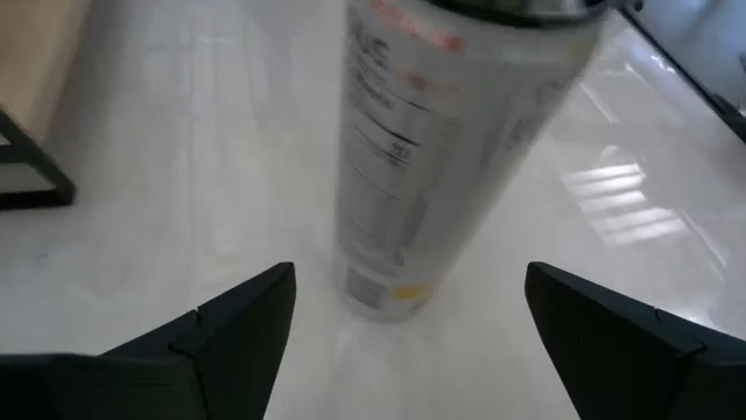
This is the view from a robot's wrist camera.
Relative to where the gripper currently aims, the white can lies 1 cm right and 5 cm up.
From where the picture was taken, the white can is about 8 cm away.
